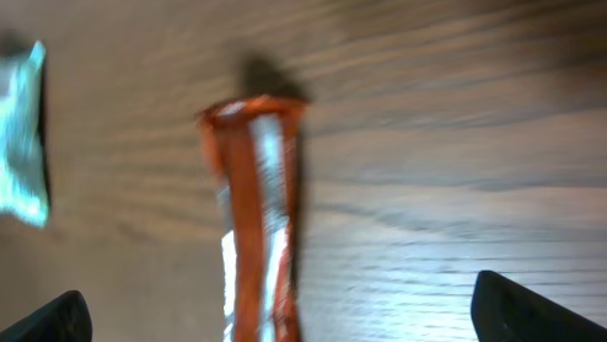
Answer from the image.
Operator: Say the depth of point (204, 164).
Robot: 8.7 inches
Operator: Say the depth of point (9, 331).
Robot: 2.7 inches
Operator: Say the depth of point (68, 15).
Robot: 9.5 inches
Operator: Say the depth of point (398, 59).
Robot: 6.6 inches
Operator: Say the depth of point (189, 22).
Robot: 8.1 inches
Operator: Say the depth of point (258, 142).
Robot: 6.9 inches
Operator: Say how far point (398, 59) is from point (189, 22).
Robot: 4.4 inches
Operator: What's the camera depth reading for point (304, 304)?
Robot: 8.4 inches
